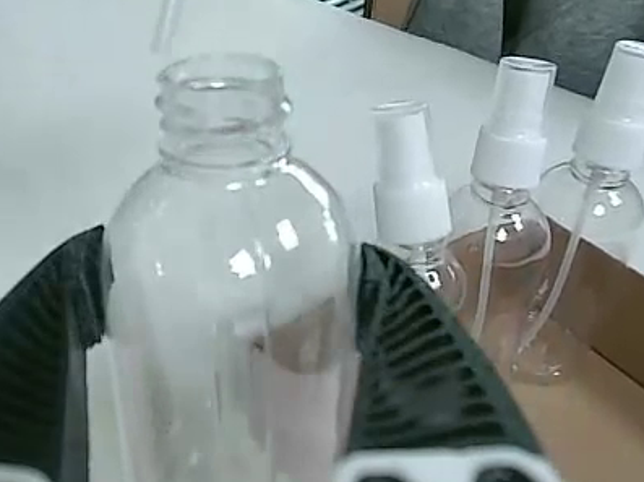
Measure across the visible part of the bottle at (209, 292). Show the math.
True size ≈ 4.1 cm
Edges: (109, 292), (354, 292)
Apparent size = 354 - 109 = 245 px
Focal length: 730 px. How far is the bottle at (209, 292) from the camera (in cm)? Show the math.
Distance from the camera = focal length · true size / apparent size = 730 · 4.1 / 245 = 12.2 cm
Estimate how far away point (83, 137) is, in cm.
51.0
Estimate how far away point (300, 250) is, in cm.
11.7
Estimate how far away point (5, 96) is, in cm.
54.7
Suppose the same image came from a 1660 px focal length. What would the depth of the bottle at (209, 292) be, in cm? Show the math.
Distance from the camera = focal length · true size / apparent size = 1660 · 4.1 / 245 = 27.8 cm
